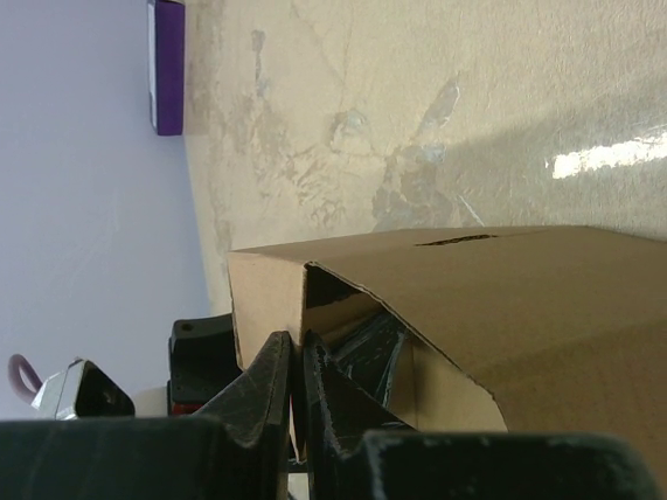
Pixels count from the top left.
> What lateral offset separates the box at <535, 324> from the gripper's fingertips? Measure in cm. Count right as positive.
5.0
